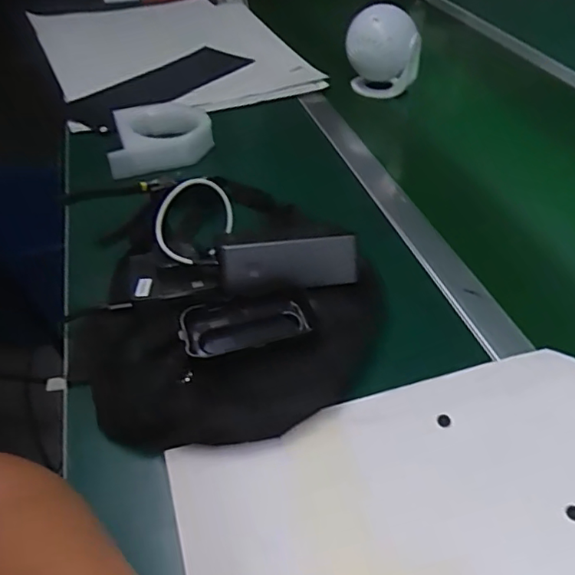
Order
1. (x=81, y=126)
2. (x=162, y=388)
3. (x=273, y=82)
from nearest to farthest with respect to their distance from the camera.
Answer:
(x=162, y=388) → (x=81, y=126) → (x=273, y=82)

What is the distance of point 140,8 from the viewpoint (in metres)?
1.380

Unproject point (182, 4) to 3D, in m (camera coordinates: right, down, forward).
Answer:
(-0.241, -0.650, 1.322)

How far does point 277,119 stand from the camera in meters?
0.888

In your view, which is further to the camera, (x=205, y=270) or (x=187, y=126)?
(x=187, y=126)

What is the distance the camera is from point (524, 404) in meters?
0.440

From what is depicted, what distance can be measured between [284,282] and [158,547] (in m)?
0.234

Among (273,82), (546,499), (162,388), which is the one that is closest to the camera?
(546,499)

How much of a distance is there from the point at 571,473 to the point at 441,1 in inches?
51.38

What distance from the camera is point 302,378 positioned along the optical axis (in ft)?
1.482

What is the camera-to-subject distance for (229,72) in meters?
0.996

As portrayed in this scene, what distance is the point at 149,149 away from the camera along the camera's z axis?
71.9cm

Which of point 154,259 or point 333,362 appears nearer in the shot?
point 333,362

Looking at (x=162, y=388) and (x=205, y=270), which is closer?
(x=162, y=388)

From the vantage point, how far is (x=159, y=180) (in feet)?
2.351

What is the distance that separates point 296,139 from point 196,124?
0.177 meters

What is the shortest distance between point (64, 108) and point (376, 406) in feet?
2.232

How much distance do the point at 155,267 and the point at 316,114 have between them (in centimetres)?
51.2

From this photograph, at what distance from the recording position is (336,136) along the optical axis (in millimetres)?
927

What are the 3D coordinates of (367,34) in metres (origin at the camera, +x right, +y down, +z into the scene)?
(0.120, -0.378, 0.860)

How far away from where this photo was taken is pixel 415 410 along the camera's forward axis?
0.445 meters

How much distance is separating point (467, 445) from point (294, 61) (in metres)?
0.822

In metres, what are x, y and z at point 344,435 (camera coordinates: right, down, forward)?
(0.042, 0.110, 0.427)
